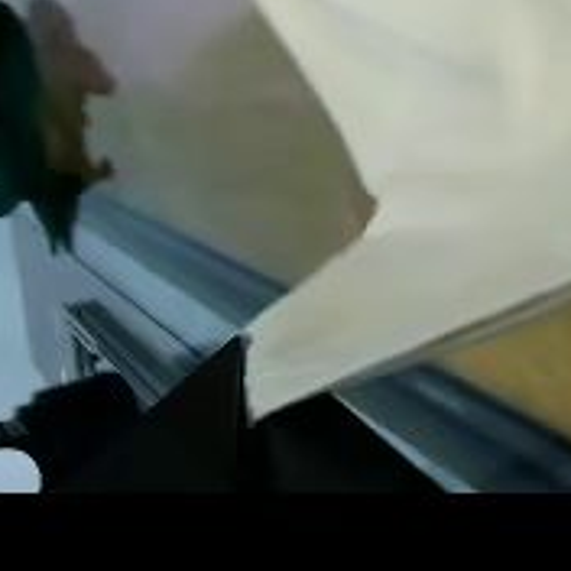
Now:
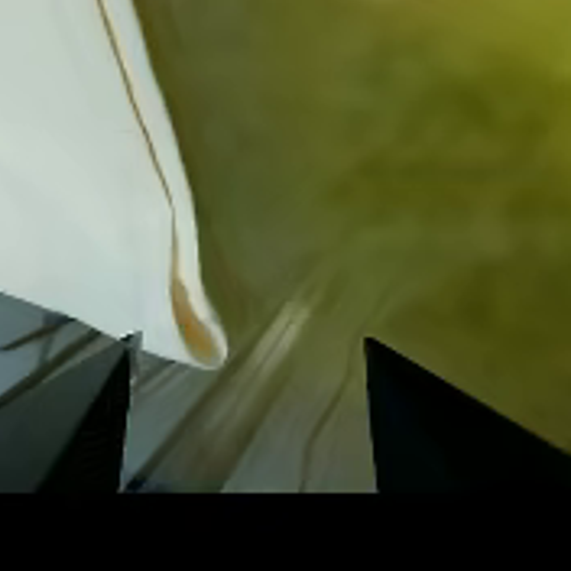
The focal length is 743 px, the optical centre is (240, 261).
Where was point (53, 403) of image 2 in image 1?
on the gripper
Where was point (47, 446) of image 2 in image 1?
on the gripper
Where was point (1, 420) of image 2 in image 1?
on the gripper
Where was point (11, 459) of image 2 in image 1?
on the gripper
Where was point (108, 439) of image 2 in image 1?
on the gripper
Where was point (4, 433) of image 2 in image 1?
on the gripper
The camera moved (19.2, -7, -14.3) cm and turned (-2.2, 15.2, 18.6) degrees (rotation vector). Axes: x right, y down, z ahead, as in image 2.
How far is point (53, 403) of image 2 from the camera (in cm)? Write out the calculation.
In image 1: it moves with the camera, so can't triangulate
Estimated depth ≈ 12.7 cm
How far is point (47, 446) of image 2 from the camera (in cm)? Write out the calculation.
In image 1: it moves with the camera, so can't triangulate
Estimated depth ≈ 11.3 cm
